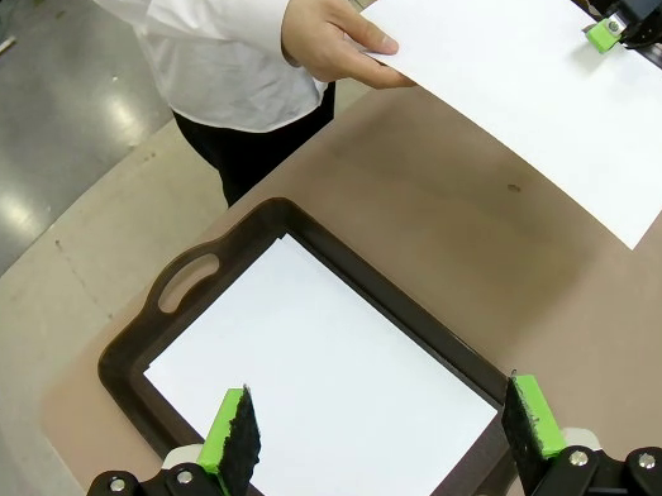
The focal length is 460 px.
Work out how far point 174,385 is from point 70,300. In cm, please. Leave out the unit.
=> 118.5
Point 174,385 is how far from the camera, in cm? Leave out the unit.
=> 44.4
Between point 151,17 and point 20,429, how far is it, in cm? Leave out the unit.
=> 142.0
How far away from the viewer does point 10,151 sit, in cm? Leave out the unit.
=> 167.4
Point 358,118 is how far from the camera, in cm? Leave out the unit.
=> 58.9
